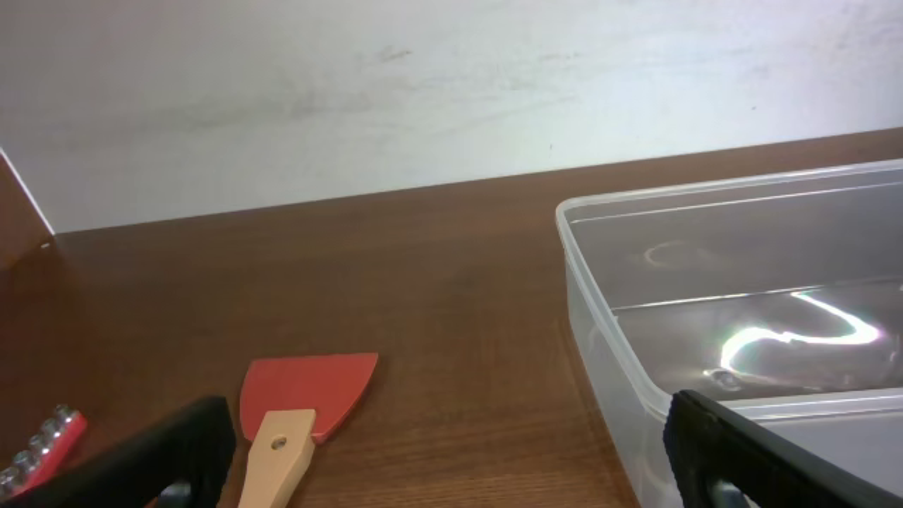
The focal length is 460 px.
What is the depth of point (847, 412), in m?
0.177
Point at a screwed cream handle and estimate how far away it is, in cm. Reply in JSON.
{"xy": [280, 453], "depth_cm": 26.9}
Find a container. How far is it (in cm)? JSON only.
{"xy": [735, 274], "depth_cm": 35.1}
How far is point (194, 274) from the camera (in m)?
0.495
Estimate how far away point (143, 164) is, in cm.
59.0
